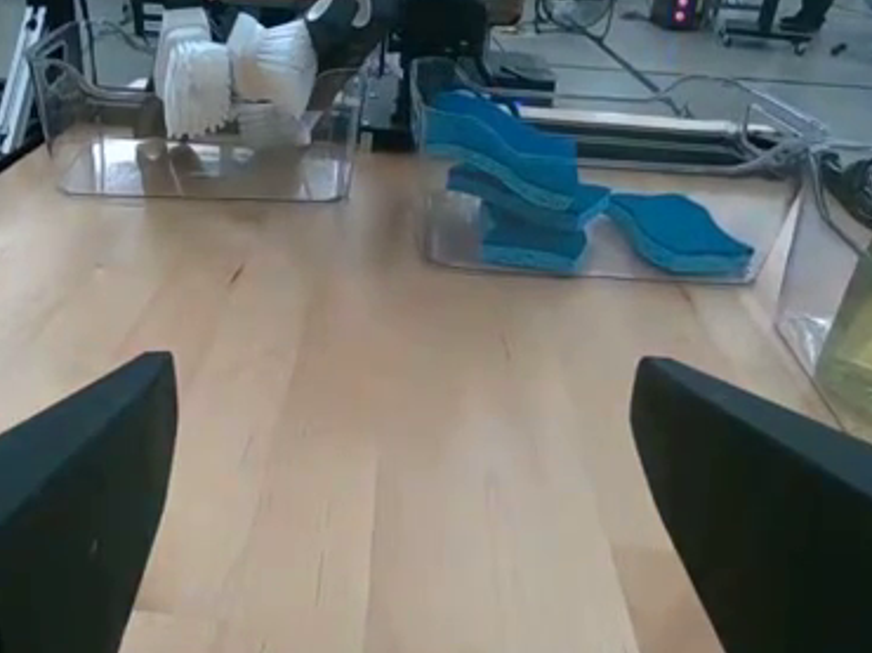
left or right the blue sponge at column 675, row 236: Right
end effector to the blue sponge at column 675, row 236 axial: 0.35 metres
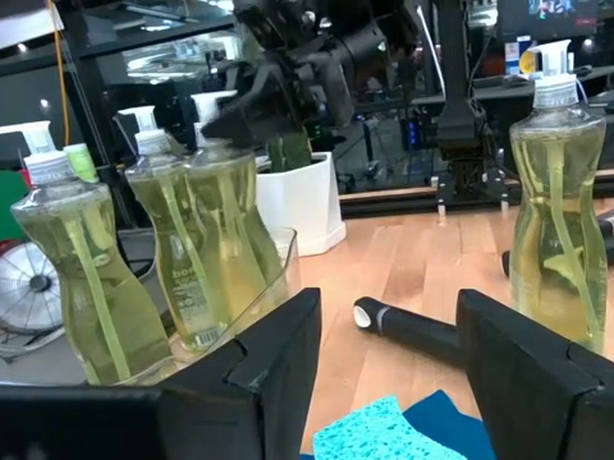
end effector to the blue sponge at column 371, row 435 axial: 0.11 metres
